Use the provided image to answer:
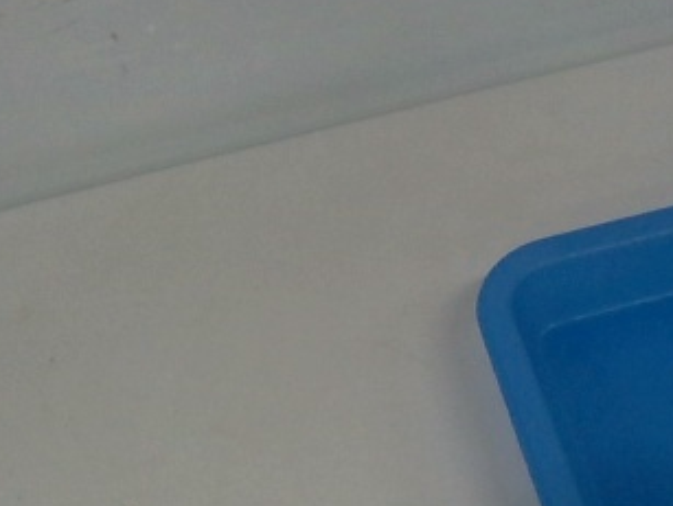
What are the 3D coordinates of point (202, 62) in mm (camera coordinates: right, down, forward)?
(-67, -97, 479)

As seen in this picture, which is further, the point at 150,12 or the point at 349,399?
the point at 150,12

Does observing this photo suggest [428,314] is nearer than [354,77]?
Yes

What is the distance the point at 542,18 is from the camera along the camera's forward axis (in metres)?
0.488

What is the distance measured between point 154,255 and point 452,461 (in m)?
0.188

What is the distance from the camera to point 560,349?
0.349 m

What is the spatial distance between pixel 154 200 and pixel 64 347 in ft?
0.312

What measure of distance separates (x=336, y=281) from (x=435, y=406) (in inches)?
3.32

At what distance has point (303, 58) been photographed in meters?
0.484

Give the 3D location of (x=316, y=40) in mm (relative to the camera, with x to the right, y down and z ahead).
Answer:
(-9, -110, 480)

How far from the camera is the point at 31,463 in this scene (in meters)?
0.368

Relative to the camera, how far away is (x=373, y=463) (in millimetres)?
333

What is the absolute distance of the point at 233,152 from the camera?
19.10 inches

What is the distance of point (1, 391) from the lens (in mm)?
398

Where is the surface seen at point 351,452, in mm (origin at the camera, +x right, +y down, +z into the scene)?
(6, 78, 339)

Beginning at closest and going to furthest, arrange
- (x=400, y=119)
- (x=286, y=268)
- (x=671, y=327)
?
(x=671, y=327), (x=286, y=268), (x=400, y=119)

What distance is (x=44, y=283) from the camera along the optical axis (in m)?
0.440

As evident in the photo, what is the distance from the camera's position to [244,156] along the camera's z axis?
0.479 metres

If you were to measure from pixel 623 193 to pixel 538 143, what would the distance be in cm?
5.6

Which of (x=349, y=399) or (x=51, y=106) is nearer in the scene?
(x=349, y=399)

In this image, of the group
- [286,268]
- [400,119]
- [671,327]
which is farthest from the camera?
[400,119]

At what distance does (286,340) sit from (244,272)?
4.9cm

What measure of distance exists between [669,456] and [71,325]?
10.55 inches
